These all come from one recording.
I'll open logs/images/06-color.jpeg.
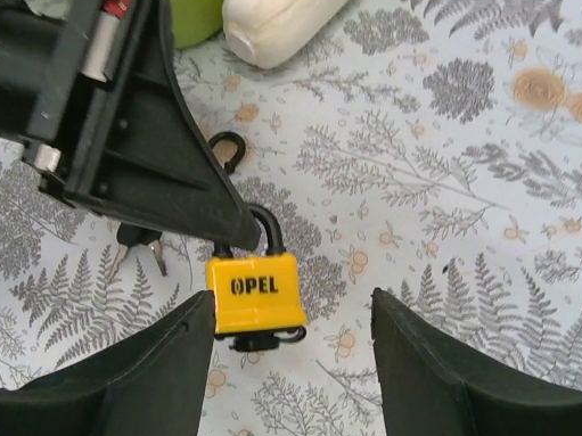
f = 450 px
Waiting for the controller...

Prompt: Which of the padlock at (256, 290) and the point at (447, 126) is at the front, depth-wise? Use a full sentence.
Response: Comparing the padlock at (256, 290) and the point at (447, 126), the smaller distance from the camera belongs to the padlock at (256, 290).

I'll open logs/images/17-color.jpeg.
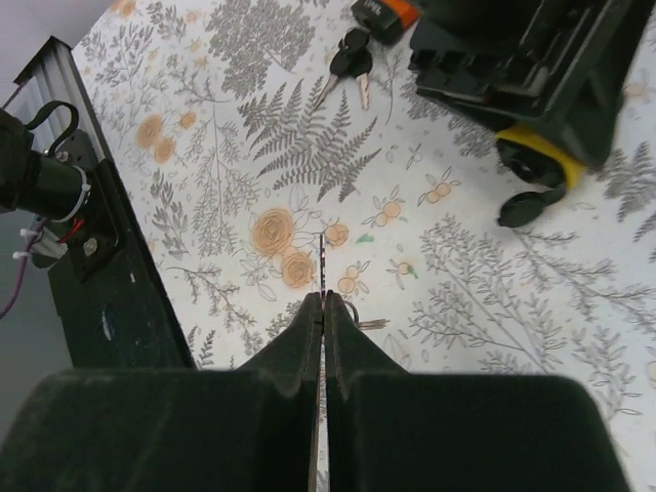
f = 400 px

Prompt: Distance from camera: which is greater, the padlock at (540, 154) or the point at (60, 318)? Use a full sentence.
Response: Of the padlock at (540, 154) and the point at (60, 318), the camera is farther from the point at (60, 318).

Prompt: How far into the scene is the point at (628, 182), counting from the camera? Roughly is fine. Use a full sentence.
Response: The image puts the point at (628, 182) at a depth of 221 millimetres.

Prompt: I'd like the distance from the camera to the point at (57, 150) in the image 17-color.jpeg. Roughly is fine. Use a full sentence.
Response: From the lens, the point at (57, 150) in the image 17-color.jpeg is about 491 millimetres away.

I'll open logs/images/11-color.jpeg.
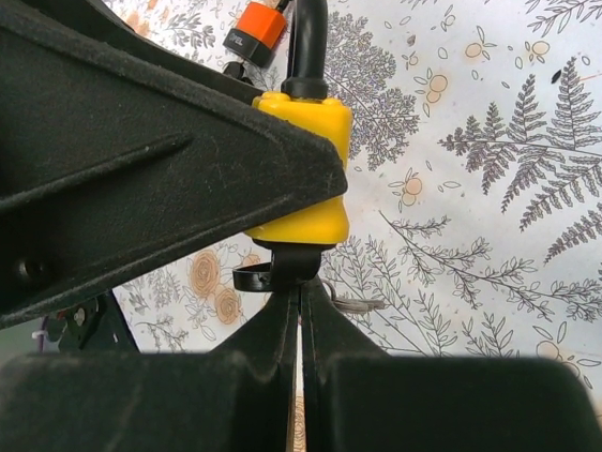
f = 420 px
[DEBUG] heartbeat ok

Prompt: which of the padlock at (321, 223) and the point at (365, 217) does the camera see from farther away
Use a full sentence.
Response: Between the padlock at (321, 223) and the point at (365, 217), the greater distance from the camera belongs to the point at (365, 217).

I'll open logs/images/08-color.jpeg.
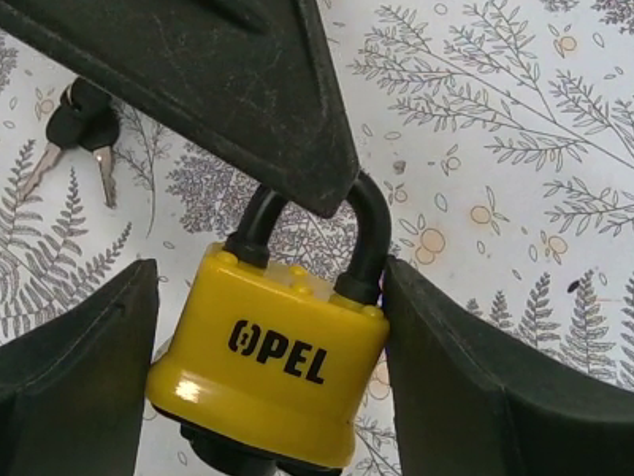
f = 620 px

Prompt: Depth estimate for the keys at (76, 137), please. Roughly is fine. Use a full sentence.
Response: The keys at (76, 137) have a depth from the camera of 291 millimetres.

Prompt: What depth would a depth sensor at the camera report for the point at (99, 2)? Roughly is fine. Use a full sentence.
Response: From the viewpoint of this photo, the point at (99, 2) is 100 millimetres away.

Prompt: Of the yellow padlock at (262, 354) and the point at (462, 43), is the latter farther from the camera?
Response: Yes

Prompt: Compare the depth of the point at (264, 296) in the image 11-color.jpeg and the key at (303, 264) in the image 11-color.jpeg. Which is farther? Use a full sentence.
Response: Comparing the point at (264, 296) in the image 11-color.jpeg with the key at (303, 264) in the image 11-color.jpeg, the object at greater depth is the point at (264, 296) in the image 11-color.jpeg.

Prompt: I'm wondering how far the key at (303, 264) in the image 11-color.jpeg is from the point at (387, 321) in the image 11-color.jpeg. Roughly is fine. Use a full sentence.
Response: Between the point at (387, 321) in the image 11-color.jpeg and the key at (303, 264) in the image 11-color.jpeg, the distance is 143 millimetres.

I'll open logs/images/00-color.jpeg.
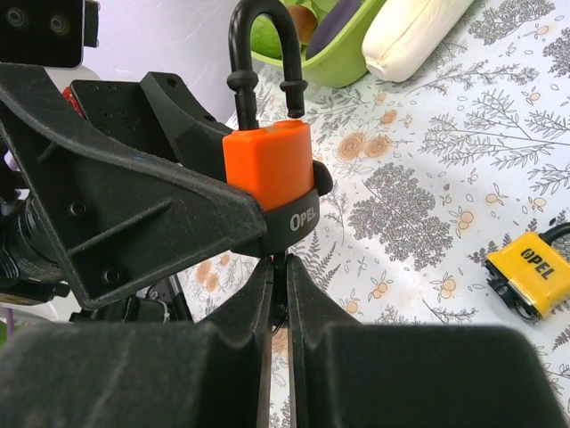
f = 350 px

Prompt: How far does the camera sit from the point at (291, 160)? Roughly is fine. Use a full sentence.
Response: From the viewpoint of this photo, the point at (291, 160) is 120 millimetres away.

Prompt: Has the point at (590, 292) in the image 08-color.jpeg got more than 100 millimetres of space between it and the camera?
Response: Yes

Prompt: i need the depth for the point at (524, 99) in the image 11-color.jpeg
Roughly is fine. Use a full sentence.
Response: In camera coordinates, the point at (524, 99) in the image 11-color.jpeg has a depth of 204 millimetres.

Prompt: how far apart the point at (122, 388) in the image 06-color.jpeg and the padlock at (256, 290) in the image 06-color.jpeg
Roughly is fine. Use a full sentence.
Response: In the real scene, the point at (122, 388) in the image 06-color.jpeg and the padlock at (256, 290) in the image 06-color.jpeg are separated by 139 millimetres, point to point.

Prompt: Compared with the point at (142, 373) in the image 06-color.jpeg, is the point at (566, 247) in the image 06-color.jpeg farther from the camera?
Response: Yes

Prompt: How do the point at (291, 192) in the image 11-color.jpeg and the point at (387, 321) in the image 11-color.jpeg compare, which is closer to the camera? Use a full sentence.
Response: Looking at the point at (291, 192) in the image 11-color.jpeg and the point at (387, 321) in the image 11-color.jpeg, what sits nearer the lens is the point at (291, 192) in the image 11-color.jpeg.

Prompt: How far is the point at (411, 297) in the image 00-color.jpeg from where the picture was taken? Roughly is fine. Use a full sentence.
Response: The distance from the camera to the point at (411, 297) in the image 00-color.jpeg is 301 millimetres.

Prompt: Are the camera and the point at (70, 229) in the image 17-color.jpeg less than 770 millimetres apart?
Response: Yes

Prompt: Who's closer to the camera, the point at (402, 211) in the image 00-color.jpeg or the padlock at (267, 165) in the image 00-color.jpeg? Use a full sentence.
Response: Depth-wise, of the point at (402, 211) in the image 00-color.jpeg and the padlock at (267, 165) in the image 00-color.jpeg, the nearer is the padlock at (267, 165) in the image 00-color.jpeg.

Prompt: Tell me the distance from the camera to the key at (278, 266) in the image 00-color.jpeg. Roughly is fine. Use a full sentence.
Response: The key at (278, 266) in the image 00-color.jpeg lies at roughly 130 millimetres from the camera.

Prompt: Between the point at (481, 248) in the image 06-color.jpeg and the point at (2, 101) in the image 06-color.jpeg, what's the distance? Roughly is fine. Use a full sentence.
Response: The point at (481, 248) in the image 06-color.jpeg and the point at (2, 101) in the image 06-color.jpeg sit about 292 millimetres from each other.

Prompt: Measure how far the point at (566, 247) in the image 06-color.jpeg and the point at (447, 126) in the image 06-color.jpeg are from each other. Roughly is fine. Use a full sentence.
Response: Going straight from the point at (566, 247) in the image 06-color.jpeg to the point at (447, 126) in the image 06-color.jpeg covers 126 millimetres.

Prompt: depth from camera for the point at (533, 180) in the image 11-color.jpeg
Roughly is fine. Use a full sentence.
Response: Measured from the camera, the point at (533, 180) in the image 11-color.jpeg is 196 millimetres away.

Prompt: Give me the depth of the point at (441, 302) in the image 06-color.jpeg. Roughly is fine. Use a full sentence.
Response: In camera coordinates, the point at (441, 302) in the image 06-color.jpeg has a depth of 303 millimetres.

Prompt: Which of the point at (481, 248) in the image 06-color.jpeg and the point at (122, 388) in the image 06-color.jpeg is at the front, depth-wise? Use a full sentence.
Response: For the point at (481, 248) in the image 06-color.jpeg versus the point at (122, 388) in the image 06-color.jpeg, closer to the camera is the point at (122, 388) in the image 06-color.jpeg.

